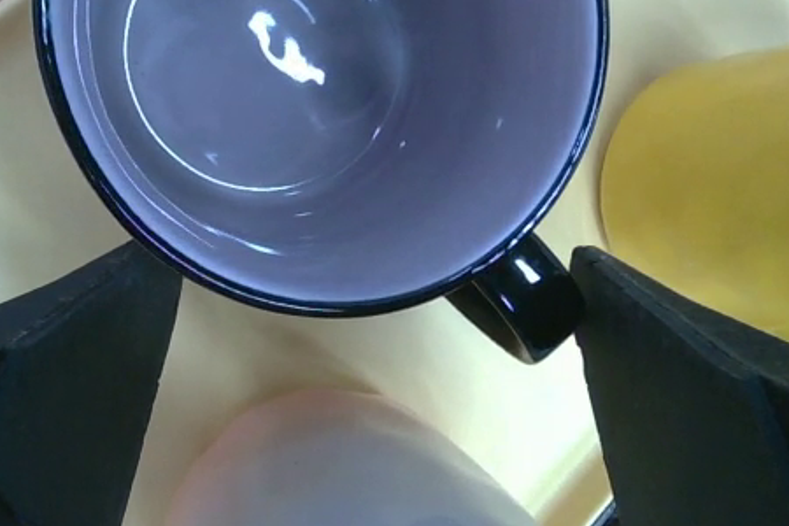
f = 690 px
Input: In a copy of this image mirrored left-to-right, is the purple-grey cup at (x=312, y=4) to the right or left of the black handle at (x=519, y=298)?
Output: Right.
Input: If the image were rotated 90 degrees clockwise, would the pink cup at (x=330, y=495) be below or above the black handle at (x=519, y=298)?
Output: Above.
